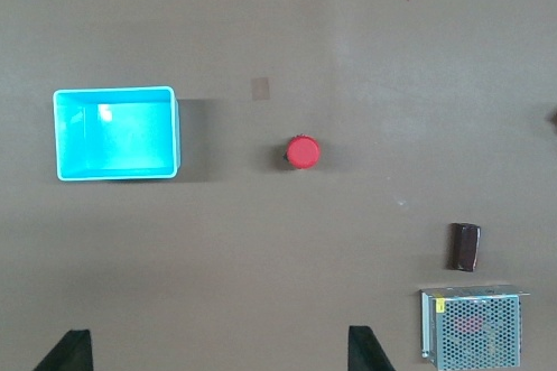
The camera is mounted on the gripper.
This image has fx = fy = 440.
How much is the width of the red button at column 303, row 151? About 0.038 m, judging by the image.
